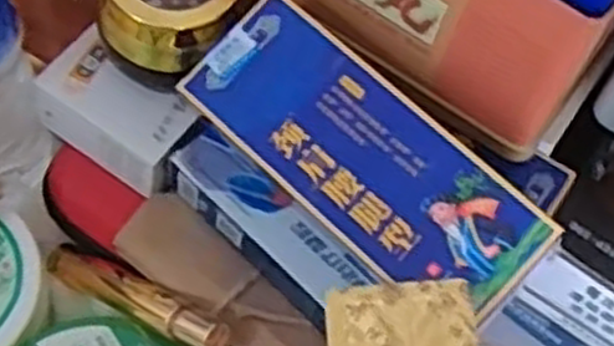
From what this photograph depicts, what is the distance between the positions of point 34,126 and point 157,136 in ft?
0.239

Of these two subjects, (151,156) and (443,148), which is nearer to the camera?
(443,148)

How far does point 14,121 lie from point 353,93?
16.8cm

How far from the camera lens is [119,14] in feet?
1.295

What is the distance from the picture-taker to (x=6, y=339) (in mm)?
395

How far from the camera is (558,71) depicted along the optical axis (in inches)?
14.62

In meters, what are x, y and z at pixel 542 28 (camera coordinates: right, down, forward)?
(0.092, -0.056, 0.361)

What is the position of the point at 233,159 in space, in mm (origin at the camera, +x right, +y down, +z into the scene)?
(-33, -6, 409)

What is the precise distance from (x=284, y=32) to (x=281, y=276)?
107 millimetres

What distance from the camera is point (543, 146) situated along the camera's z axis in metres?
0.420

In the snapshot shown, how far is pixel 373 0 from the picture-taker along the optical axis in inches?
15.45

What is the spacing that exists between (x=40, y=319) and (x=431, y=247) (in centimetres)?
18.2

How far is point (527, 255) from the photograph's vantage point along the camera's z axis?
1.138 feet

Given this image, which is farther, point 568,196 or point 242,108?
point 568,196

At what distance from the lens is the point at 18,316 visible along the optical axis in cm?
39.9

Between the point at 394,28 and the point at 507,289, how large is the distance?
124 mm

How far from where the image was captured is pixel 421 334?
316mm

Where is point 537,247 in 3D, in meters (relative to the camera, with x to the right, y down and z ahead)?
(0.086, 0.028, 0.347)

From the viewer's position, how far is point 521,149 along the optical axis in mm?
402

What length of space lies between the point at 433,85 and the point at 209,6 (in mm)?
103

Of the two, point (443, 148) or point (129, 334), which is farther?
point (129, 334)
